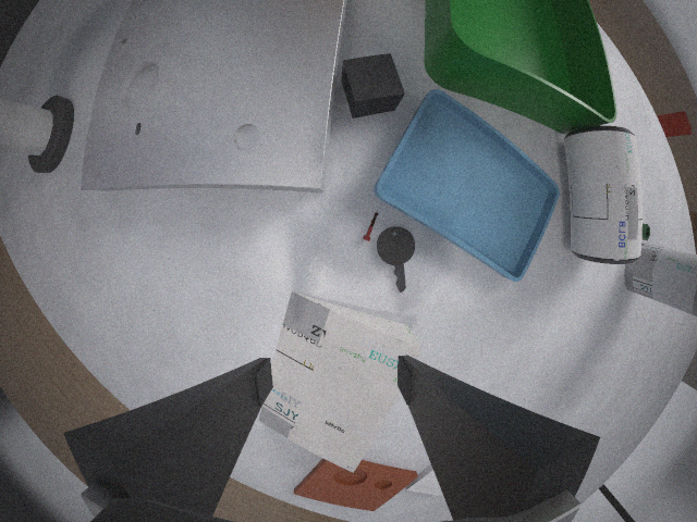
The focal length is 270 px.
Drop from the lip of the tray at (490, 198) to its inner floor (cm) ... 1
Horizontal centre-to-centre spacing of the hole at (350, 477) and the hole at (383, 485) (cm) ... 4
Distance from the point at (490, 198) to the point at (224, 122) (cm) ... 20
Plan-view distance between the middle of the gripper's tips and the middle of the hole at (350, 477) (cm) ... 19
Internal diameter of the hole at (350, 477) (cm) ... 4
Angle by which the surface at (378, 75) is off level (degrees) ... 0
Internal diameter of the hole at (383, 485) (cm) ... 2
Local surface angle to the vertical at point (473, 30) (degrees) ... 90
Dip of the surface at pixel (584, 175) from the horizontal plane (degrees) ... 87
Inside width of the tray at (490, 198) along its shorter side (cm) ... 9
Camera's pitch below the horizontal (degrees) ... 79
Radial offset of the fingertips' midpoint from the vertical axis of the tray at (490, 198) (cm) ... 15
